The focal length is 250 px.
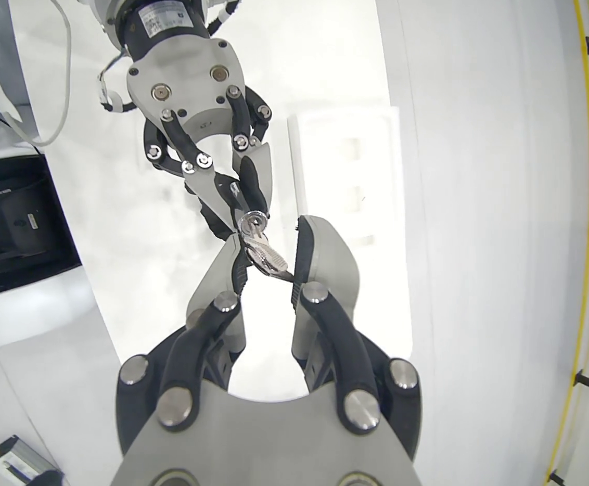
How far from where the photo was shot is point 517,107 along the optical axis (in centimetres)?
153.6

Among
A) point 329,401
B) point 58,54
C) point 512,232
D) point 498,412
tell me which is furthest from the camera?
point 498,412

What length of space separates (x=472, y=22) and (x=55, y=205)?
2.180 meters

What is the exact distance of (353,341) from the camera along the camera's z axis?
74 millimetres

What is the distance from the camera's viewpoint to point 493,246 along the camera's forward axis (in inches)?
62.81

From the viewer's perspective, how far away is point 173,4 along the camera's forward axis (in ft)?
0.474

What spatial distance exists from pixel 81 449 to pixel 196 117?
1.552 metres

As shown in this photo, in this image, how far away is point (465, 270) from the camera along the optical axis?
5.051 ft

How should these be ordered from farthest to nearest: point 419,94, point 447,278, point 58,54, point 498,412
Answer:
point 498,412, point 447,278, point 419,94, point 58,54

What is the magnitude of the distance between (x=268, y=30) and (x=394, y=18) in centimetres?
123.1

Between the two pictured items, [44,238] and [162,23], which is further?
[44,238]

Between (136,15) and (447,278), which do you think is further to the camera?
(447,278)

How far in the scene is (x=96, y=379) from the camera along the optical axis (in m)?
0.942

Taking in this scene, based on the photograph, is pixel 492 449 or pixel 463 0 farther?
pixel 492 449

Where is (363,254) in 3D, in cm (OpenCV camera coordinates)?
(13.4, 2.3, 50.3)

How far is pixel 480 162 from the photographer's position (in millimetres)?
1468

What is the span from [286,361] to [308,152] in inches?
16.27

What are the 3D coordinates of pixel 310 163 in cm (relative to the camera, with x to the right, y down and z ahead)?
(2.5, -13.6, 42.4)

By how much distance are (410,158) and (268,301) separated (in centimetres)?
119.2

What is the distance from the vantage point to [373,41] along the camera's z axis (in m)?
0.464

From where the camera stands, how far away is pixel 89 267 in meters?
0.365

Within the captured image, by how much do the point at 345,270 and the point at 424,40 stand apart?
170.6 centimetres

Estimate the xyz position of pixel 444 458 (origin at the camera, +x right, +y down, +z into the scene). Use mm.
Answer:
(1097, 1571, 1772)
